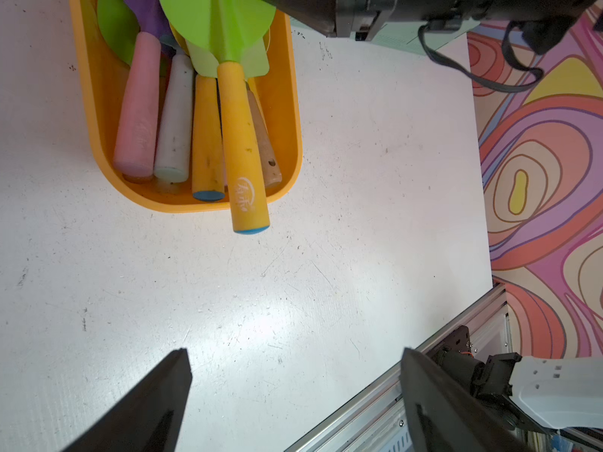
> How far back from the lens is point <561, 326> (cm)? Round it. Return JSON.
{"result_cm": 57}
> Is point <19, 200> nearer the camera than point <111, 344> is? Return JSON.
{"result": true}
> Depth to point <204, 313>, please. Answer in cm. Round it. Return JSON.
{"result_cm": 26}
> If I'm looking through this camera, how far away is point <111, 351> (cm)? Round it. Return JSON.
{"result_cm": 22}
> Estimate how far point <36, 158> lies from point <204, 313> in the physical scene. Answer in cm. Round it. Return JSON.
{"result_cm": 18}
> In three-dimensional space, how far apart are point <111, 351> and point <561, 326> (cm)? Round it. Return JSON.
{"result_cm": 82}
